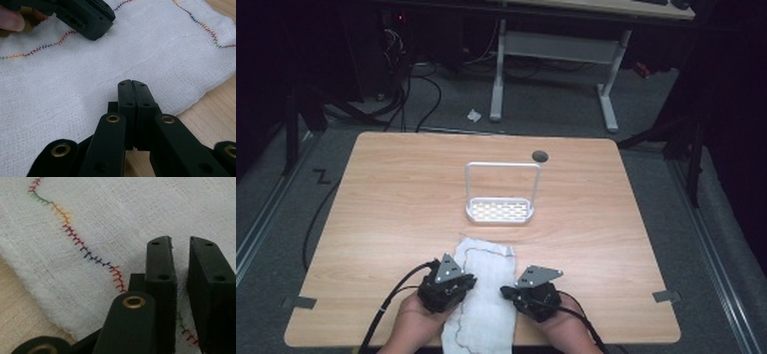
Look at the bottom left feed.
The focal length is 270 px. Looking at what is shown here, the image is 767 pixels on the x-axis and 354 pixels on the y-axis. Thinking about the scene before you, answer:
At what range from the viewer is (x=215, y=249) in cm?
8.4

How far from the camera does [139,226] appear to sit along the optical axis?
0.105 meters

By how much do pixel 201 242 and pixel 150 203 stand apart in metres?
0.032

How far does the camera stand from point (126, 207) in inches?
4.29

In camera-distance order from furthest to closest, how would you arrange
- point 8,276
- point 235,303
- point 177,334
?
point 8,276, point 177,334, point 235,303

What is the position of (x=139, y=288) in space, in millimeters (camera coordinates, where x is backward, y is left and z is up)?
(-80, -7, -6)

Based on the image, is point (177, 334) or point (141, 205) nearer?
point (177, 334)

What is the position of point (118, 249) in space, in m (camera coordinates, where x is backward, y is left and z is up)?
(-0.101, -0.001, 0.006)

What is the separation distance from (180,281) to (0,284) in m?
0.069

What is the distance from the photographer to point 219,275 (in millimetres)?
71

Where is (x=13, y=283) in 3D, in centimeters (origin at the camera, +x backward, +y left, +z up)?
(-10.8, 3.9, -0.6)

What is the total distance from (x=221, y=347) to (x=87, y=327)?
0.041 metres

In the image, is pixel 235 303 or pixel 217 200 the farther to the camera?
pixel 217 200

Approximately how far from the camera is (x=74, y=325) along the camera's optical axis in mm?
89

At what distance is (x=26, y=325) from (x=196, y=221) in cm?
7.5

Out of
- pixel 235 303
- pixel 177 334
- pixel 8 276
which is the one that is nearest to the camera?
pixel 235 303

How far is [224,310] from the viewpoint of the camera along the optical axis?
0.226ft

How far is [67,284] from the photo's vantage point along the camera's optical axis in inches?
3.75

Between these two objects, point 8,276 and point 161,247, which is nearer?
point 161,247

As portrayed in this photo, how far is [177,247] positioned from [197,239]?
0.012 meters

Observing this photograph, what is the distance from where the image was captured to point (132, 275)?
0.282ft

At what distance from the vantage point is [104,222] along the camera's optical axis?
10.5 centimetres

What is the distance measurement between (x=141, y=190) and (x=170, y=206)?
15 mm
